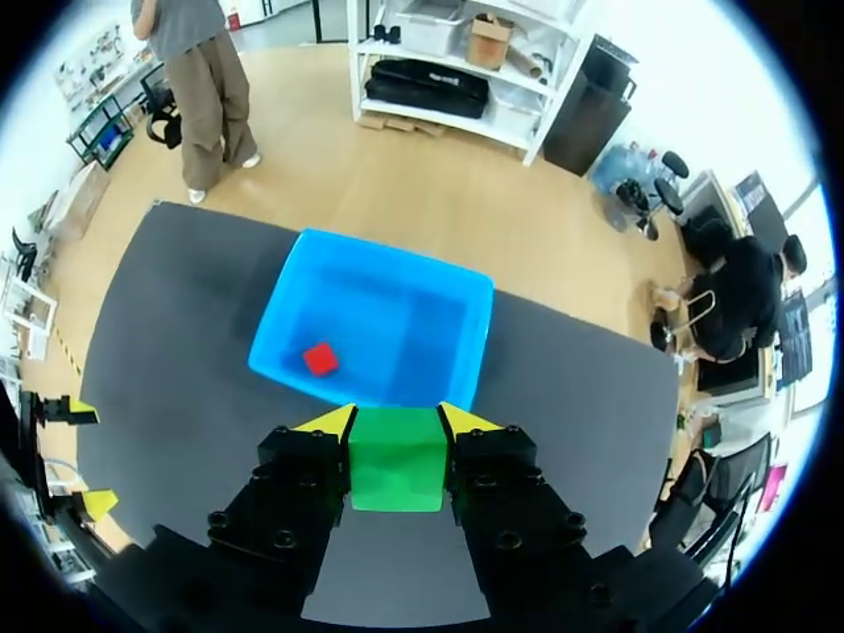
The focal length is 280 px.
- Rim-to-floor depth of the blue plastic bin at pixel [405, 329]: 7 centimetres
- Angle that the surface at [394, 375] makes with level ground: 1 deg
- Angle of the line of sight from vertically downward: 18 deg
